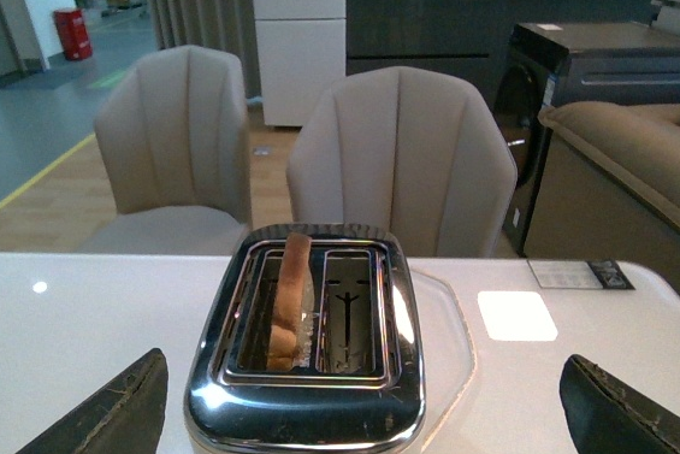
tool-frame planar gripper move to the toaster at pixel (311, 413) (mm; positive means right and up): (-16, -146)
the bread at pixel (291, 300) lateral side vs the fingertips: left
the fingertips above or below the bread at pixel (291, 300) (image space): below
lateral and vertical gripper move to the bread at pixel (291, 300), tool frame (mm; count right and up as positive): (-31, -118)
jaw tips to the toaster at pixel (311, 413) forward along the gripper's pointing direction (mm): 121
